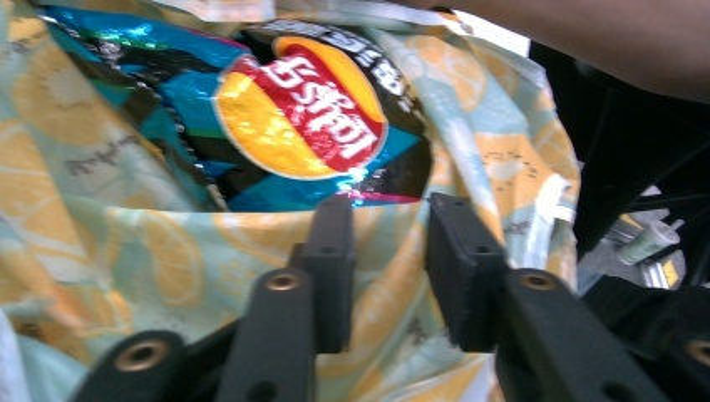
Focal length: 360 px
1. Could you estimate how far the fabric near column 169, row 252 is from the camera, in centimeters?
9.1 centimeters
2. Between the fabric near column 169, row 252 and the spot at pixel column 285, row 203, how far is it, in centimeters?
3.1 centimeters
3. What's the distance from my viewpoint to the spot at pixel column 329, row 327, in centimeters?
7.3 centimeters
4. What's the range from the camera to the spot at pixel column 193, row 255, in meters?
0.091 meters
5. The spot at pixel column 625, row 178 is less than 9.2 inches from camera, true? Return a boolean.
False
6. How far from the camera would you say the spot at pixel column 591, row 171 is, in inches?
16.4 inches
